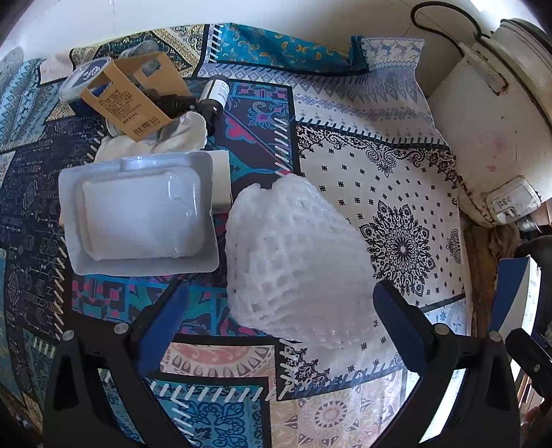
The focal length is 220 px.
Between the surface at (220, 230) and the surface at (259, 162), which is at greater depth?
The surface at (259, 162) is deeper.
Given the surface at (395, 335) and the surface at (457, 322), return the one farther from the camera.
the surface at (457, 322)
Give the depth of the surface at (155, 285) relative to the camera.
Depth: 5.4 in.
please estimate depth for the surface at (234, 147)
Roughly 7.6 in from the viewpoint.
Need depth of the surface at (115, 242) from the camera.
4.2 in or so.
